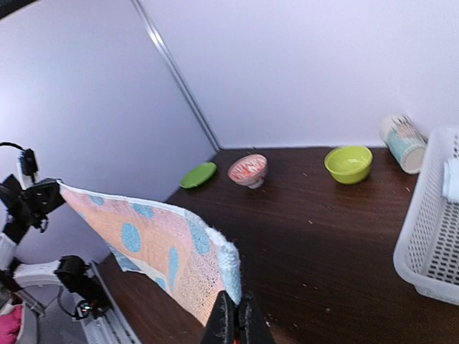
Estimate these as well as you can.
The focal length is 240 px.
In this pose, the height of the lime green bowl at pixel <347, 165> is 51 mm.
